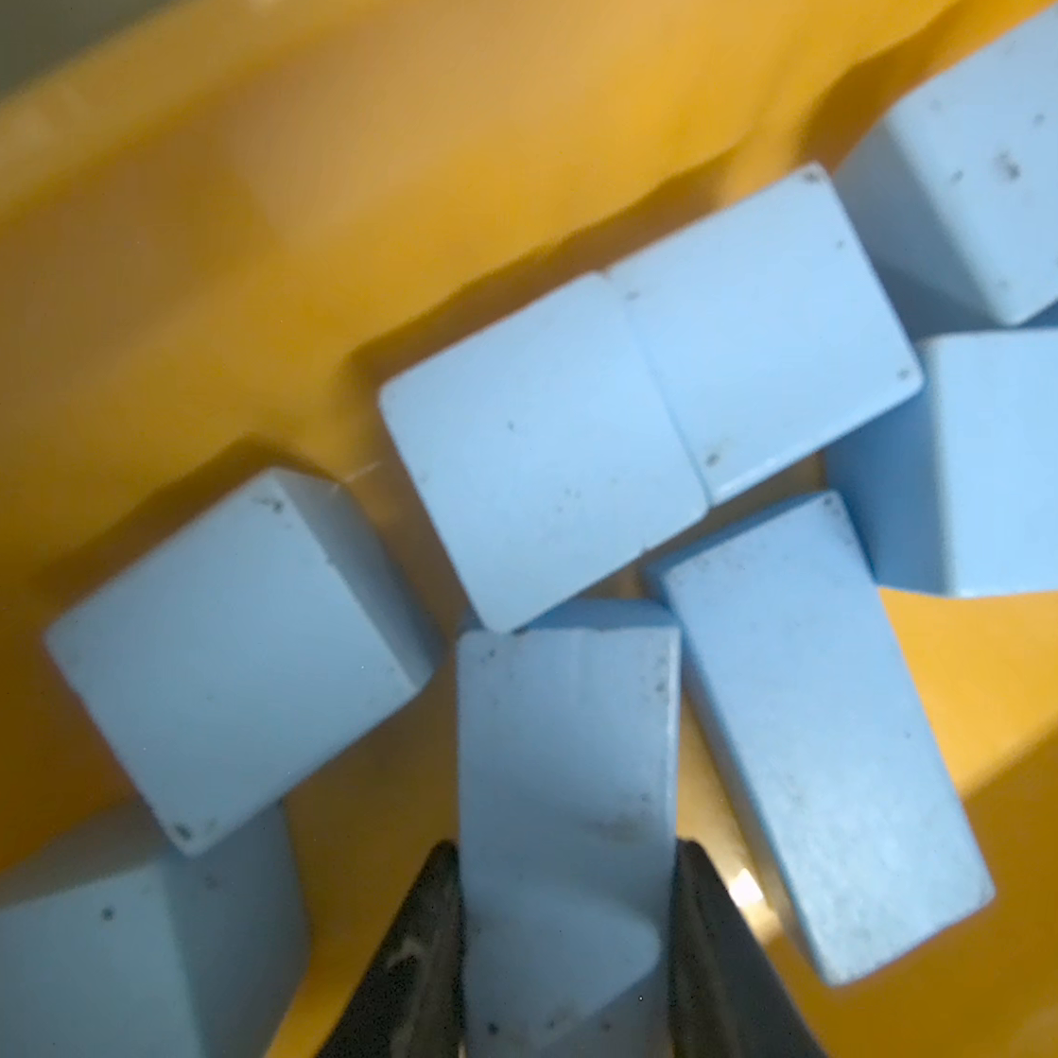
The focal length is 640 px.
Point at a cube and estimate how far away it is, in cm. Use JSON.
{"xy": [258, 642], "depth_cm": 6.9}
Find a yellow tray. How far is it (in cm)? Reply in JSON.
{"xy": [119, 299], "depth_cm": 5.4}
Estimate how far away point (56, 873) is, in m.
0.073
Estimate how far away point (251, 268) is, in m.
0.061
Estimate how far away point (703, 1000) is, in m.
0.066
